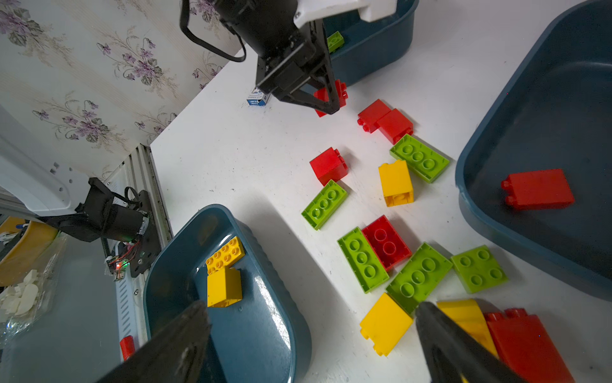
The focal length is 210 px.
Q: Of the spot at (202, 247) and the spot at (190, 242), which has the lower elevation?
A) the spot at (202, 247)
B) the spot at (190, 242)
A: A) the spot at (202, 247)
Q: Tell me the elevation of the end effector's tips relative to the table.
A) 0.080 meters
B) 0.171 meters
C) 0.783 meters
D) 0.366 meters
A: B) 0.171 meters
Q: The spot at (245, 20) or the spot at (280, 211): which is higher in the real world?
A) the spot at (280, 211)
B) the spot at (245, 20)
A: B) the spot at (245, 20)
